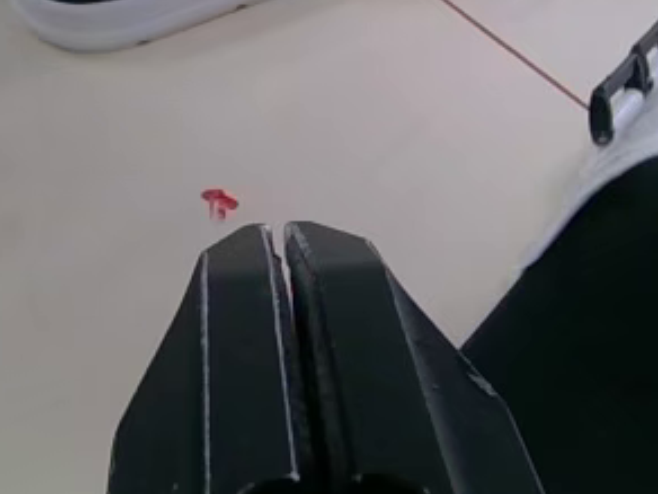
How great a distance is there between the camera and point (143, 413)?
68mm

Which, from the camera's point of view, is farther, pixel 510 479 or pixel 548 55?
pixel 548 55

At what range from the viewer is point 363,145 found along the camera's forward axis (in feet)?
0.960

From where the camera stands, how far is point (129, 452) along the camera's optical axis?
6.5cm

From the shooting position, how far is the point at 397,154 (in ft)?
0.955

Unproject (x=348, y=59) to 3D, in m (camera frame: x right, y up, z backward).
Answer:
(0.006, 0.068, -0.320)

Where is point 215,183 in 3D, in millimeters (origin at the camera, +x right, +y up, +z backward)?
(-37, 20, -278)

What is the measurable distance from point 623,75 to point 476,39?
4.19 inches

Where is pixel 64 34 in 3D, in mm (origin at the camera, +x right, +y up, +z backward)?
(-97, 77, -307)

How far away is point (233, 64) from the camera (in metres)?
0.315

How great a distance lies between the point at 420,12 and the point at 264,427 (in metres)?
0.297

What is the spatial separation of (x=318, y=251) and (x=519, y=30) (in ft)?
0.905

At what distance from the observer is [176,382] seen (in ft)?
0.228

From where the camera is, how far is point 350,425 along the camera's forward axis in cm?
6.5

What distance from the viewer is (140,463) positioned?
2.52 inches

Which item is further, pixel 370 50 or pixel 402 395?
pixel 370 50

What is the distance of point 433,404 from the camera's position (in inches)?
2.65

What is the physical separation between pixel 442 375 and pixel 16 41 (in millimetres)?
292

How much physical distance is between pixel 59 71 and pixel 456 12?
0.502ft
